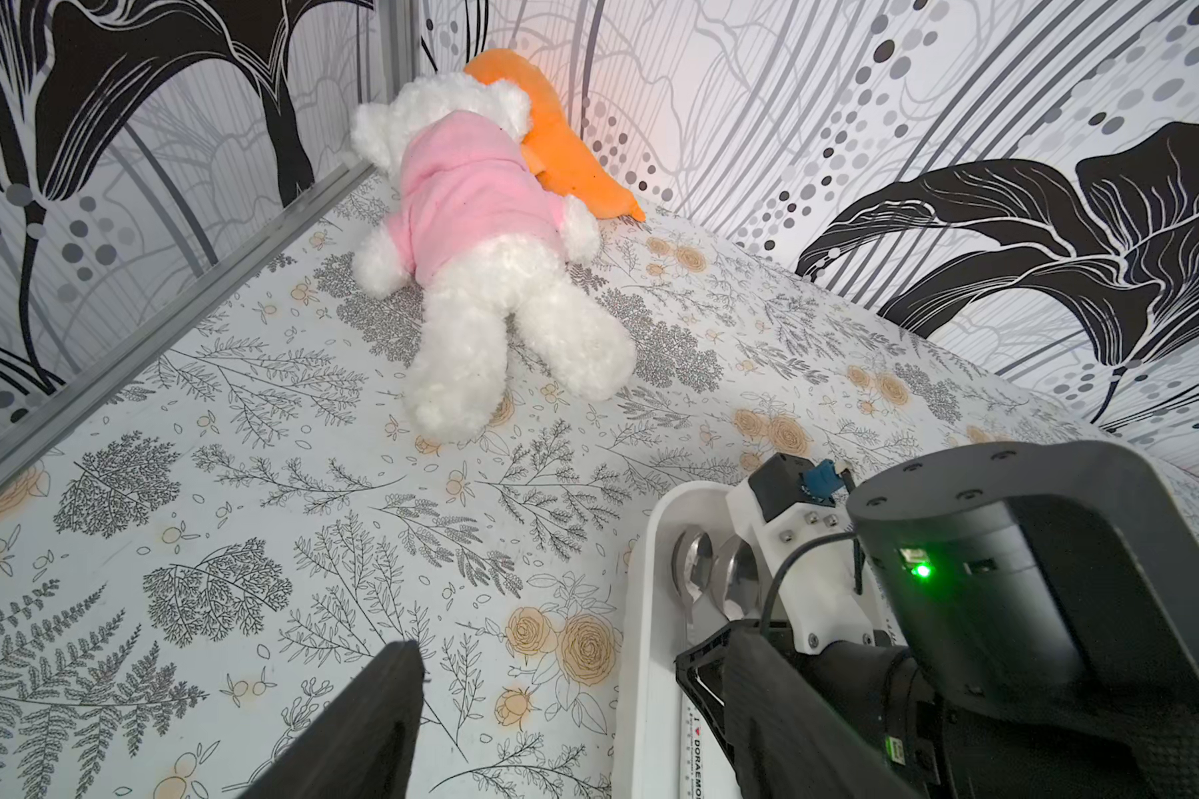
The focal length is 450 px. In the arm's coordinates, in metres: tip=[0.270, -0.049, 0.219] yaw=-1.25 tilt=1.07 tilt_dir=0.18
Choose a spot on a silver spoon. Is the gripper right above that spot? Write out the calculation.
Silver spoon: pixel (735, 575)
Spot straight below the gripper: (477, 697)
Offset right in the picture ~ 0.168 m
Offset up in the picture ~ 0.069 m
Picture right, in the arm's axes = (cos(yaw), sin(yaw)) = (cos(-1.25), sin(-1.25)) = (0.315, -0.949)
Picture up, in the arm's axes = (-sin(yaw), cos(yaw)) = (0.949, 0.315)
Move = offset right * picture right + offset up * picture up = 0.168 * (0.315, -0.949) + 0.069 * (0.949, 0.315) = (0.118, -0.138) m
Goal = tip + move = (0.270, -0.049) + (0.118, -0.138) = (0.388, -0.187) m
Distance to move = sqrt(0.118**2 + (-0.138)**2) = 0.182 m
Lined up (within 0.02 m)? 0.182 >= 0.02, so no
